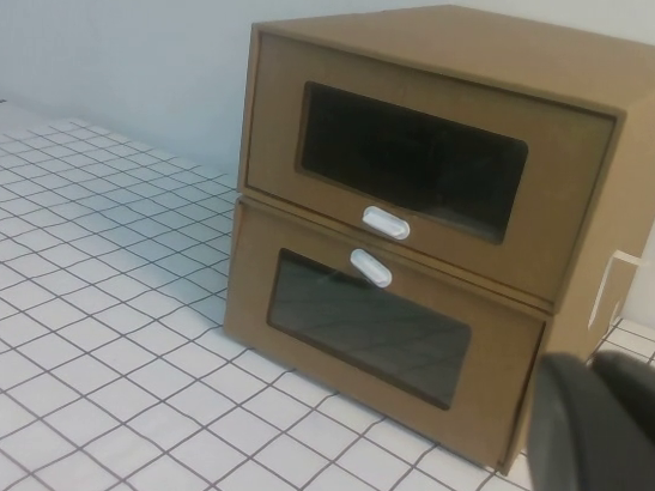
Q: Let me know the depth of point column 183, row 99. I need it in inches.
A: 41.5 inches
Q: Do you think point column 364, row 95 or point column 250, row 304 is closer to the camera?
A: point column 364, row 95
Q: Straight-line distance, point column 364, row 95 to point column 183, row 99 (inches)?
A: 23.8 inches
Q: For point column 61, row 478 and point column 339, row 398, whose distance to the camera is larger?
A: point column 339, row 398
Q: Taking 10 inches as the threshold, is point column 428, row 230 beyond it from the camera?
A: yes
Q: distance from point column 250, row 304 to point column 61, row 478 (inches)?
A: 8.3 inches
Q: In this picture, how far from the camera is point column 322, row 334 (inches)?
A: 23.3 inches
